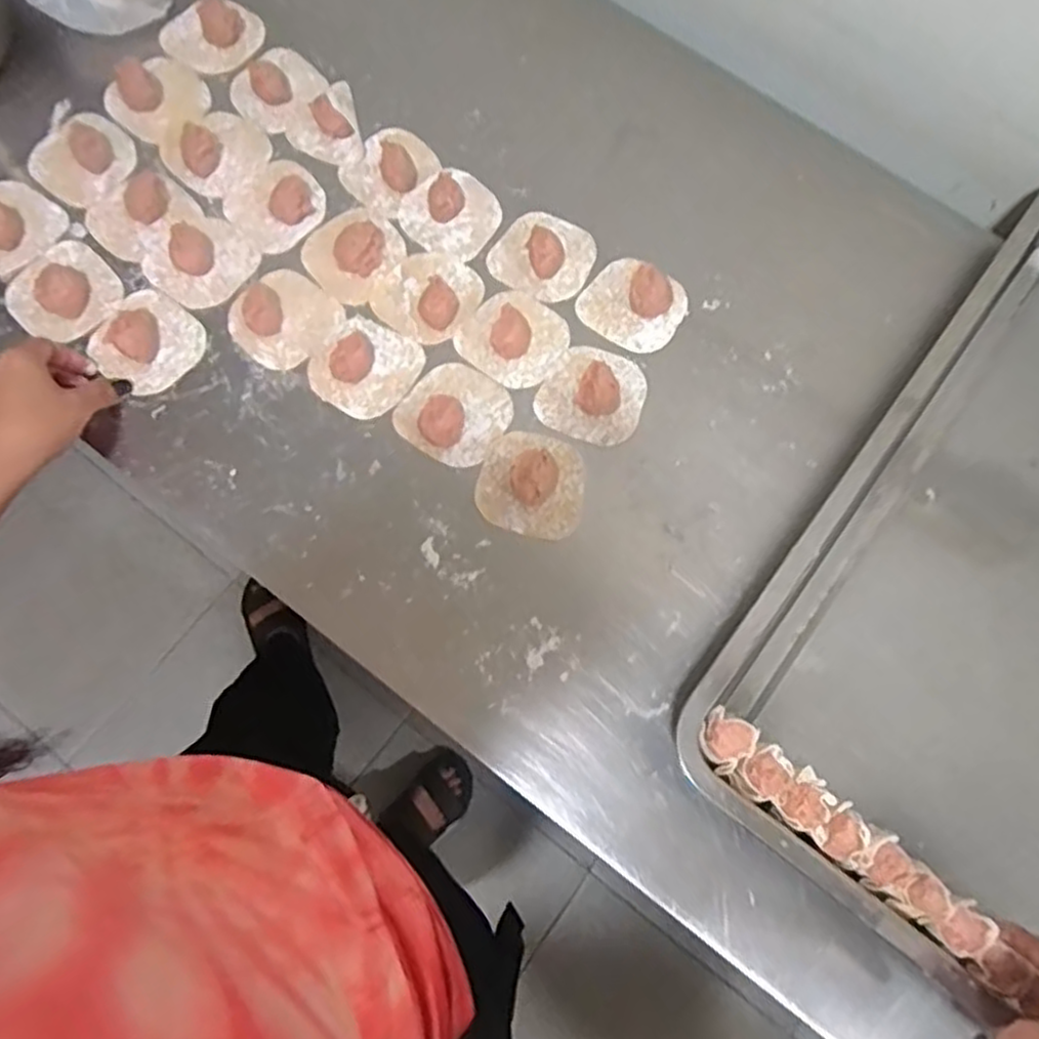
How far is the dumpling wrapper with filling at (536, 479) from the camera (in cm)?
53.8
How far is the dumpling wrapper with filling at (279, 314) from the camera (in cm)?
56.5
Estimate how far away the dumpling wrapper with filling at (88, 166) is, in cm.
60.3
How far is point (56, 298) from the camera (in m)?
0.554
